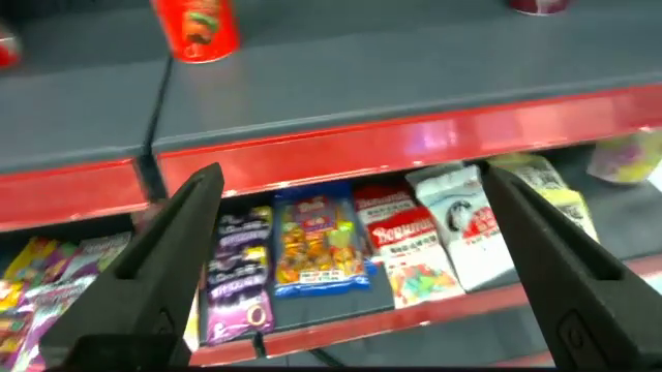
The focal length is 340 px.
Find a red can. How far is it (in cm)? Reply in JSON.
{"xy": [199, 24], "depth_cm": 30.5}
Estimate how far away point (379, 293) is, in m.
0.59
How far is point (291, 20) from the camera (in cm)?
38.3
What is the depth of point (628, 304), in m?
0.07
